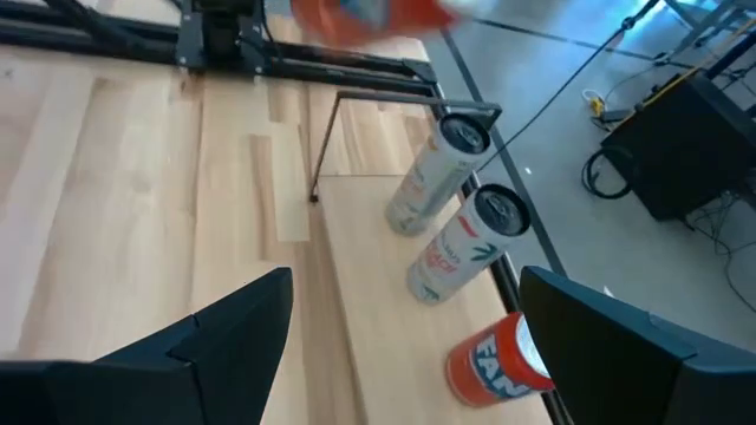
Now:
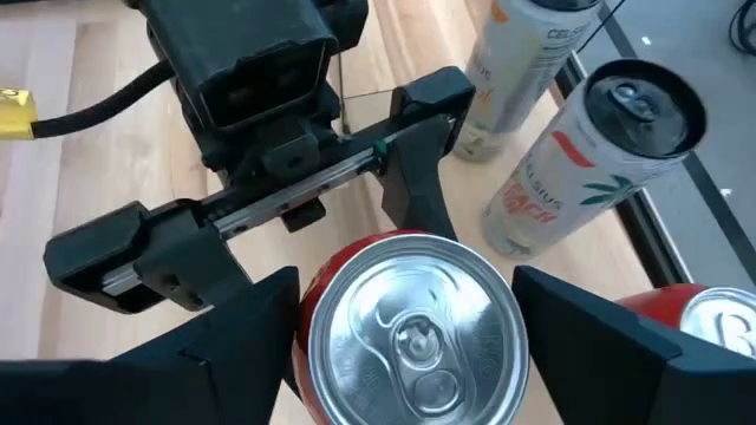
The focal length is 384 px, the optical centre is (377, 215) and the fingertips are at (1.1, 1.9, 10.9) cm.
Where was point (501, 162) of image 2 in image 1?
[424, 236]
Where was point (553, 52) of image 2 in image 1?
[460, 173]
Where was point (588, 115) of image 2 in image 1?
[476, 209]
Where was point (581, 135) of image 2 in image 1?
[473, 219]
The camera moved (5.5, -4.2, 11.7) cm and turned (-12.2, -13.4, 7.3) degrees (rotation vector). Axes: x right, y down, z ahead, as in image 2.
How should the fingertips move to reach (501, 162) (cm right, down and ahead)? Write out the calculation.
Same point in image 1: (424, 236)
Lens distortion: small
Without the rotation = (424, 236) rotated by (12.2, 13.4, -7.3) degrees = (518, 140)
Parallax in y = 140 - 162 = -22 px
Pixels from centre = 140 - 215 = -75 px
Depth = (focal length * move down - pixels from centre * move ahead) / parallax = (384 * (-4.2) - (-75) * 11.7) / (-22) = (-1612.8 - (-877.5)) / (-22) = -735.3 / (-22) = 33.4 cm
Right of the camera = (x - centre x) * depth / focal length = (501 - 377) * 33.4 / 384 = 10.8 cm
Down from the camera = (y - centre y) * depth / focal length = (162 - 215) * 33.4 / 384 = -4.6 cm
Offset = (right, down, depth) - fingertips = (10.8, -4.6, 33.4) - (1.1, 1.9, 10.9) = (9.7, -6.5, 22.5) cm
Would closing now pinch that exact spot? no
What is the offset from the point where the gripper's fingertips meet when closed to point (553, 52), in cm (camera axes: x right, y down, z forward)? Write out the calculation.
Same point in image 1: (460, 173)
Lens distortion: small
Without the rotation = (460, 173) rotated by (12.2, 13.4, -7.3) degrees = (556, 61)
Parallax in y = 61 - 52 = 9 px, too small to triangulate
Depth ~ 21.9 cm
Right of the camera ~ 10.2 cm
Down from the camera ~ -9.4 cm
Offset = (right, down, depth) - fingertips = (10.2, -9.4, 21.9) - (1.1, 1.9, 10.9) = (9.1, -11.3, 11.0) cm
Would closing now pinch that exact spot? no
